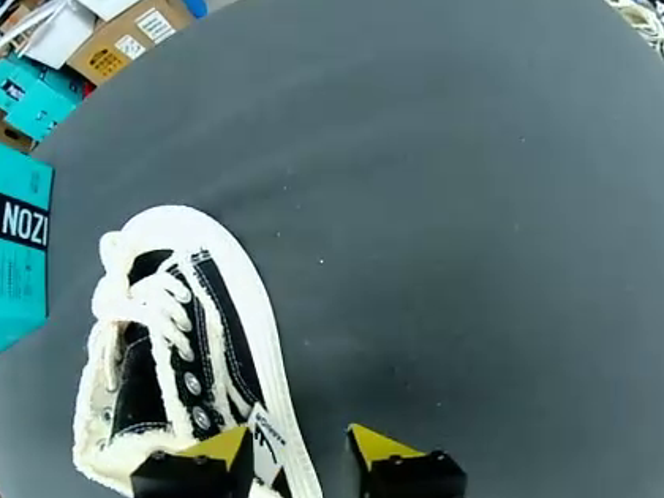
Operator: The sneaker @ [181, 362] — depth?
Robot: 133 mm
Operator: Distance from camera to pixel [473, 430]: does it exceed 300 mm?
Robot: No
Operator: Tell me which of pixel [190, 101] and pixel [517, 324] is more distant from the lens.
Robot: Pixel [190, 101]
Operator: How far off is pixel [261, 105] from whoever took this picture?
Robot: 266 mm
Operator: What's the z-distance of pixel [407, 484] from the camera?
Robot: 68 mm
Operator: Give me the range from the camera to pixel [445, 421].
Robot: 174 mm
Operator: Give an estimate of the distance between pixel [261, 105] and the sneaker @ [181, 362].
Robot: 222 mm
